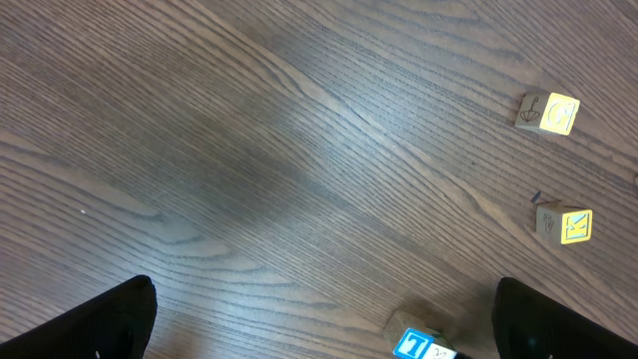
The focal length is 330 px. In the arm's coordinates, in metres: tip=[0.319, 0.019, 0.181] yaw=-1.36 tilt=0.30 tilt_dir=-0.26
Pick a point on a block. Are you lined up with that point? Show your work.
Block: pixel (545, 116)
Where the gripper would land: (289, 178)
Error right in the image ~ 0.211 m
Error up in the image ~ 0.056 m
Image right, in the arm's axes = (cos(yaw), sin(yaw)) = (cos(-1.36), sin(-1.36)) = (0.209, -0.978)
Image up, in the arm's axes = (-sin(yaw), cos(yaw)) = (0.978, 0.209)
Move = error right * image right + error up * image up = 0.211 * (0.209, -0.978) + 0.056 * (0.978, 0.209) = (0.099, -0.195) m
Target = tip + move = (0.319, 0.019) + (0.099, -0.195) = (0.418, -0.176) m
Distance to move = sqrt(0.099**2 + (-0.195)**2) = 0.219 m
Lined up (within 0.02 m)? 0.219 >= 0.02, so no
